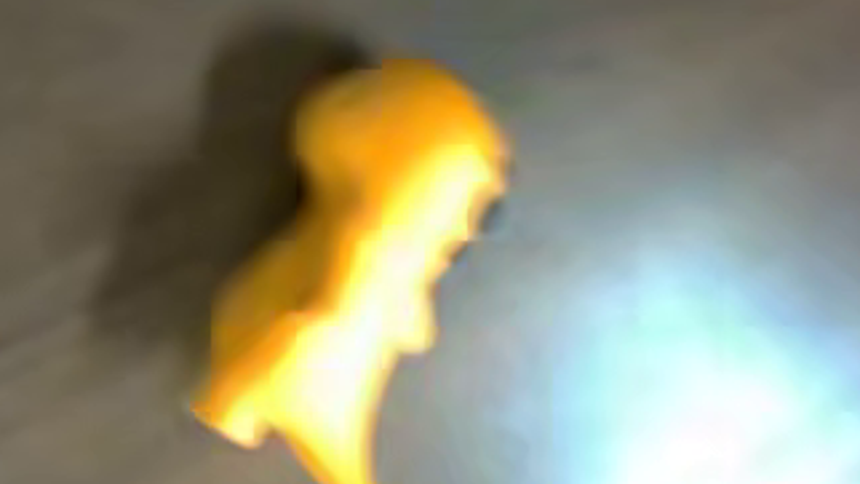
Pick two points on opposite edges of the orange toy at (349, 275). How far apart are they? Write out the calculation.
Real size ~ 13.6 cm
Edge pixels: (288, 442), (427, 62)
Apparent size = sqrt((427 - 288)**2 + (442 - 62)**2) = 405 px
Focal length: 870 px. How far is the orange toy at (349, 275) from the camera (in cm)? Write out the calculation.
Distance = focal length * real size / apparent size = 870 * 13.6 / 405 = 29.2 cm
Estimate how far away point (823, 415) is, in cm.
40.0
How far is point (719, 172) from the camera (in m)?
0.363
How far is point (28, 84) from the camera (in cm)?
29.0
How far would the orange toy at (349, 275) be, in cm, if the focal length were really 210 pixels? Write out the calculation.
Distance = focal length * real size / apparent size = 210 * 13.6 / 405 = 7.1 cm
